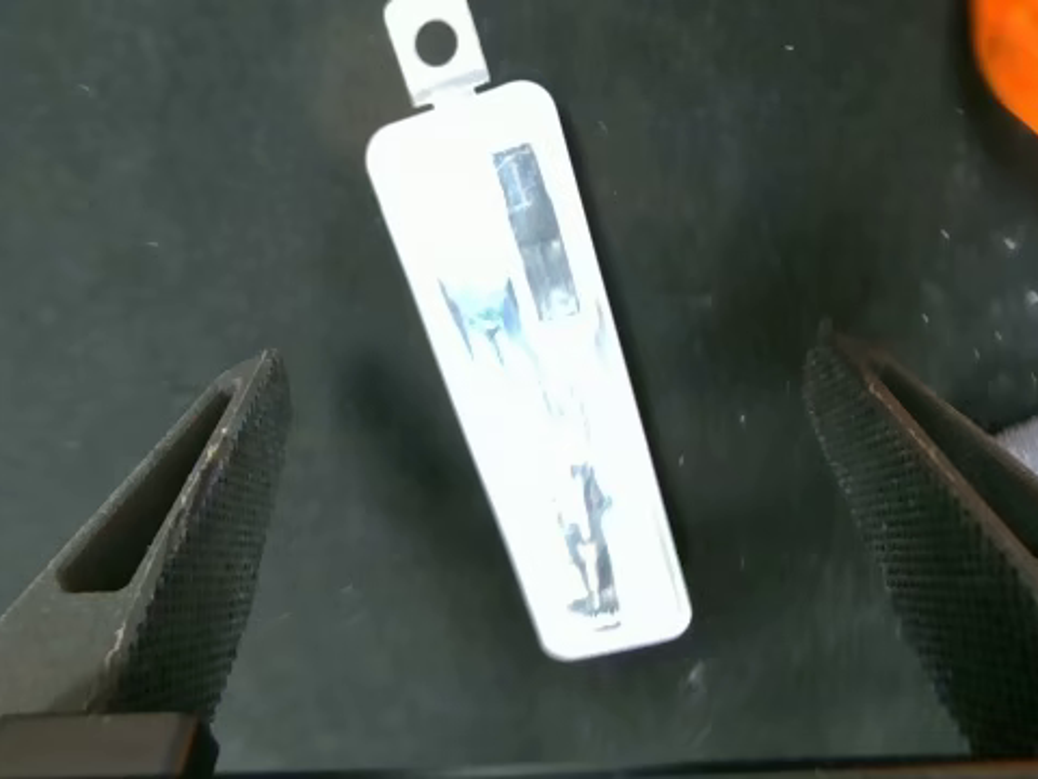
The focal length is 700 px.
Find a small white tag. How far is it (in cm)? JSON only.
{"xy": [468, 163], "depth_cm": 12.9}
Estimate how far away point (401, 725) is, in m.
0.184
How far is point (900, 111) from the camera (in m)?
0.128
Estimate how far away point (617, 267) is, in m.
0.141
